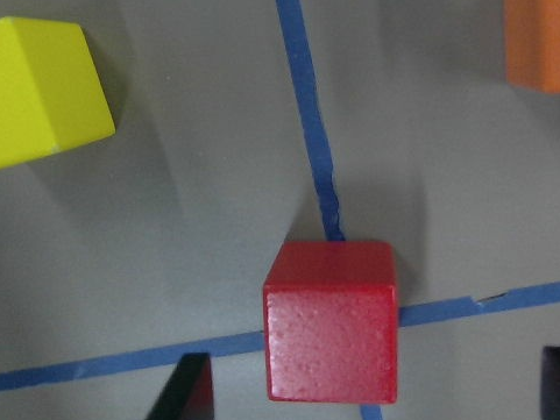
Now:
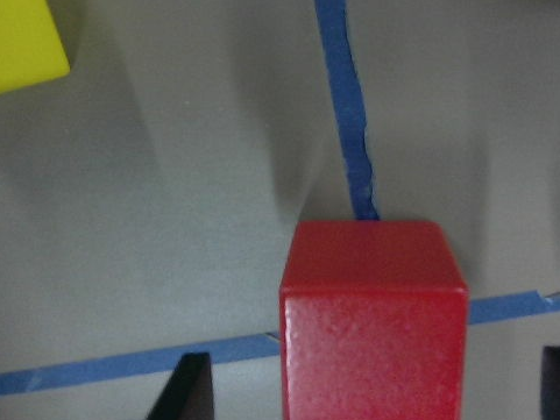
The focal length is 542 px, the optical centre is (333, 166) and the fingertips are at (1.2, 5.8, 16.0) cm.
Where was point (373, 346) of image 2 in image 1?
[330, 329]
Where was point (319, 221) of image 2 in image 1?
[299, 242]
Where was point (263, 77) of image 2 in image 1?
[256, 135]
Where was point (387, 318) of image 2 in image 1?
[339, 307]
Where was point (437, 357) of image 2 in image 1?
[376, 337]
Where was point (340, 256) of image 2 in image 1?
[310, 265]
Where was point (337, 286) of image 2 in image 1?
[303, 284]
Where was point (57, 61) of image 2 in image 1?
[107, 125]
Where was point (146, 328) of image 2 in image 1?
[167, 328]
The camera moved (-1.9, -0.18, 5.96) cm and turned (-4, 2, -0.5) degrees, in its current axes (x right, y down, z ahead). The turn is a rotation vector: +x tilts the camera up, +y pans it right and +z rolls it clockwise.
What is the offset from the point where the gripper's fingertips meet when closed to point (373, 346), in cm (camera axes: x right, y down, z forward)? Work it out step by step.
Match in image 1: (330, 329)
Lens distortion: small
With the camera's turn undone = (330, 329) rotated by (4, -2, 0.5) degrees = (310, 289)
Parallax in x = 310 − 373 = -63 px
Pixels from centre = 310 − 333 = -23 px
Depth = (focal length × move right − pixels from centre × move ahead) ÷ parallax = (542 × (-1.9) − (-23) × 5.96) ÷ (-63) = (-1029.8 − (-137.08)) ÷ (-63) = -892.72 ÷ (-63) = 14.2 cm
Right of the camera = (x − centre x) × depth ÷ focal length = (373 − 333) × 14.2 ÷ 542 = 1.0 cm
Down from the camera = (y − centre y) × depth ÷ focal length = (346 − 166) × 14.2 ÷ 542 = 4.7 cm
Offset = (right, down, depth) − fingertips = (1.0, 4.7, 14.2) − (1.2, 5.8, 16.0) = (-0.2, -1.1, -1.8) cm
Would closing now pinch that exact spot? maybe
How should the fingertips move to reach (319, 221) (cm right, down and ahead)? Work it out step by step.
Match in image 1: (299, 242)
Lens distortion: small
With the camera's turn undone = (299, 242) rotated by (4, -2, 0.5) degrees = (280, 204)
Parallax in x = 280 − 319 = -39 px
Pixels from centre = 280 − 333 = -53 px
Depth = (focal length × move right − pixels from centre × move ahead) ÷ parallax = (542 × (-1.9) − (-53) × 5.96) ÷ (-39) = (-1029.8 − (-315.88)) ÷ (-39) = -713.92 ÷ (-39) = 18.3 cm
Right of the camera = (x − centre x) × depth ÷ focal length = (319 − 333) × 18.3 ÷ 542 = -0.5 cm
Down from the camera = (y − centre y) × depth ÷ focal length = (221 − 166) × 18.3 ÷ 542 = 1.9 cm
Offset = (right, down, depth) − fingertips = (-0.5, 1.9, 18.3) − (1.2, 5.8, 16.0) = (-1.7, -3.9, 2.3) cm
Would closing now pinch that exact spot? no
